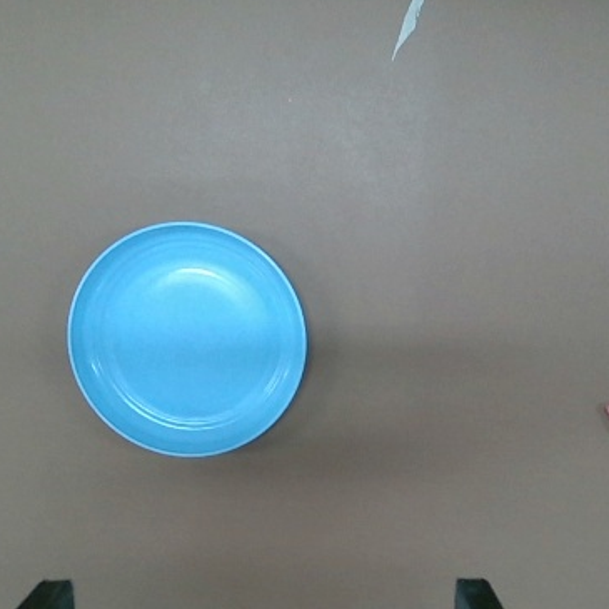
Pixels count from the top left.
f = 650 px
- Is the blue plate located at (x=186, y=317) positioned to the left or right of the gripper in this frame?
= left
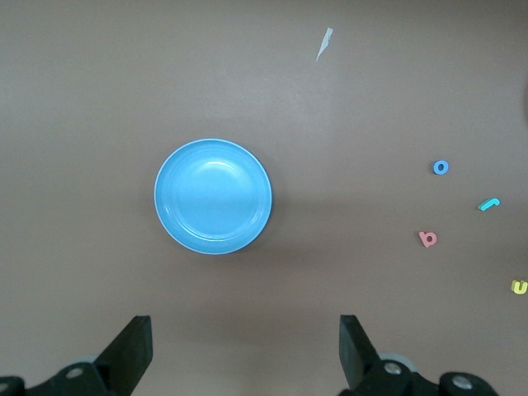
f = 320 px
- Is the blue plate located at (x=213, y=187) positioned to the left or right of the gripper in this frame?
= left
